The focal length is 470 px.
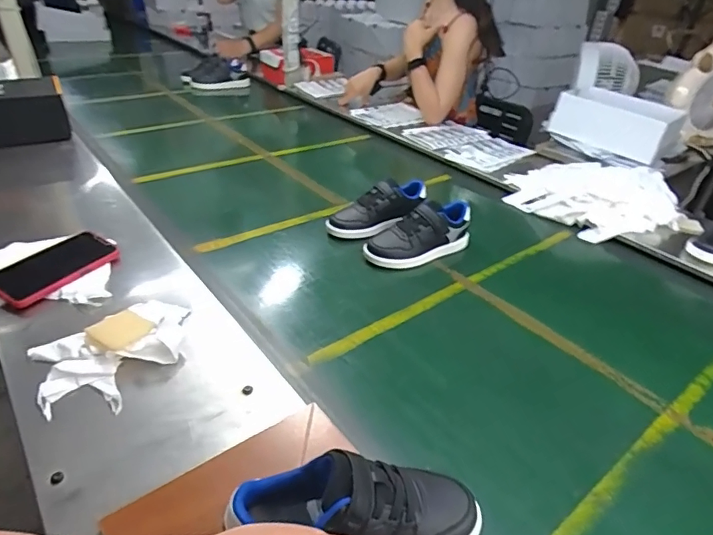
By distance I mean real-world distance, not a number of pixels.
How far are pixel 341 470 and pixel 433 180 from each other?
1038 millimetres

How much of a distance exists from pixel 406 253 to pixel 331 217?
182 millimetres

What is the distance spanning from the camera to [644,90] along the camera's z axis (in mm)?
1676

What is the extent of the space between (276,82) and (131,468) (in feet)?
5.47

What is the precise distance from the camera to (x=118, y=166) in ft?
4.63

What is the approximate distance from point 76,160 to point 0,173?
0.16 m

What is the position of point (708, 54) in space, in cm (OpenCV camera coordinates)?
(101.6, -61.4, 135.1)

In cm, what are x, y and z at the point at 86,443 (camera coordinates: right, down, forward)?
(-28.4, 18.5, 49.2)

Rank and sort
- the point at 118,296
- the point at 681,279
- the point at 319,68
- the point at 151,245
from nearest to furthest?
the point at 118,296, the point at 151,245, the point at 681,279, the point at 319,68

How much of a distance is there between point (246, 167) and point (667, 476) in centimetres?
106.4

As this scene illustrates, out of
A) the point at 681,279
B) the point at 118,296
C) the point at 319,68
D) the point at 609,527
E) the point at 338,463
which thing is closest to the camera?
the point at 338,463

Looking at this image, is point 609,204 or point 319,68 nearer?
point 609,204

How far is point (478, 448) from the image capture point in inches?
21.57

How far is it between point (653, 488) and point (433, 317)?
352 mm

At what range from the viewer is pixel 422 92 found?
1.50 m

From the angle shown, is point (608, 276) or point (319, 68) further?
point (319, 68)

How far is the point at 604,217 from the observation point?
3.372 feet

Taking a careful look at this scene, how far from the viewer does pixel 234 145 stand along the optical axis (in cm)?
146.6

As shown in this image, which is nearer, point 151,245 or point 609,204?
point 151,245

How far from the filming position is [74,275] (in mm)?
706

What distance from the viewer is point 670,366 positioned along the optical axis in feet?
3.43

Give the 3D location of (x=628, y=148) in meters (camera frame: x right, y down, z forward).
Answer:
(0.718, -0.314, 1.235)

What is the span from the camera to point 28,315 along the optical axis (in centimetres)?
66.2
